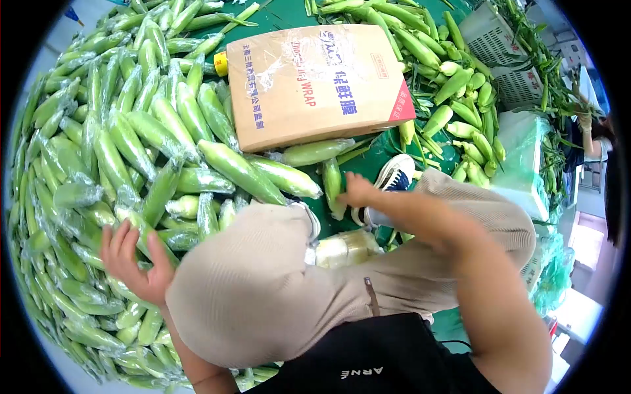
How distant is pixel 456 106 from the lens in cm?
57.7

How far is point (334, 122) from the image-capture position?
16.59 inches

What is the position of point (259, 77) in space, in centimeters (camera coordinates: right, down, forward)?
(-12.0, -26.8, 38.5)

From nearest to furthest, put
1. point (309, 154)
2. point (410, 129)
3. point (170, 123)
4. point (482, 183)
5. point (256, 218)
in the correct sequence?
1. point (256, 218)
2. point (170, 123)
3. point (309, 154)
4. point (410, 129)
5. point (482, 183)

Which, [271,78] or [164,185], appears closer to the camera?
[164,185]

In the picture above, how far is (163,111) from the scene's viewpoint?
13.80 inches

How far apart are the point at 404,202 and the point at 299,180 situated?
0.249 metres

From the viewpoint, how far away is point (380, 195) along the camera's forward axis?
1.336ft

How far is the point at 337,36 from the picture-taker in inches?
15.31

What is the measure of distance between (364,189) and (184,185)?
405 mm

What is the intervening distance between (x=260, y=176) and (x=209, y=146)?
0.134 meters

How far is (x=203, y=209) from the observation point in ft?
1.265

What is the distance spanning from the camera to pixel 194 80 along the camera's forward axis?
0.451 metres

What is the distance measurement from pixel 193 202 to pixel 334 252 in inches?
14.89

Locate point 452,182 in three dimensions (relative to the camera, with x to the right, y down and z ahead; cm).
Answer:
(33.9, -3.7, 40.6)

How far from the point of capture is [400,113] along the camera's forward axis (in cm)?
42.9

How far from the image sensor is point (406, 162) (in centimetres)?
59.4

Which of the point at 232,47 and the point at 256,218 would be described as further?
the point at 232,47

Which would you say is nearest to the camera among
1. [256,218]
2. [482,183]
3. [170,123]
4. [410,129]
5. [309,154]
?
[256,218]

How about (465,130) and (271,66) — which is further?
(465,130)

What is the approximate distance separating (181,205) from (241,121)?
0.222 metres

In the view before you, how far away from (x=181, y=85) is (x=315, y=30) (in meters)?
0.367

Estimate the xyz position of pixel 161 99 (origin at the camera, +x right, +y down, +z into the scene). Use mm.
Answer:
(-363, -235, 338)
